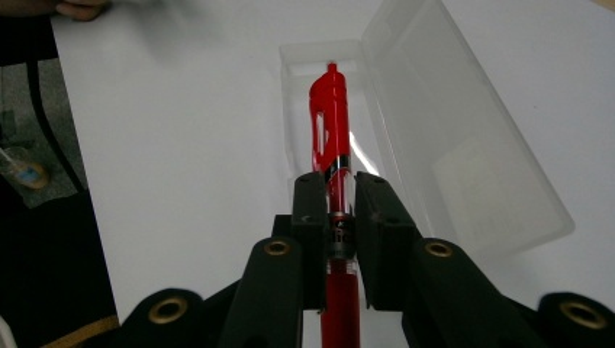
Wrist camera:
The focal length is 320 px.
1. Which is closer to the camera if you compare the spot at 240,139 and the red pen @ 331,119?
red pen @ 331,119
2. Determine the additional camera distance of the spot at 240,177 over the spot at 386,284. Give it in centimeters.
15.4
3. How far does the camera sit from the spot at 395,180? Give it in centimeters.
22.3
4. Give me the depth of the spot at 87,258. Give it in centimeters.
28.6
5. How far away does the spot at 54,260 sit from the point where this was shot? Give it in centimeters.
28.3
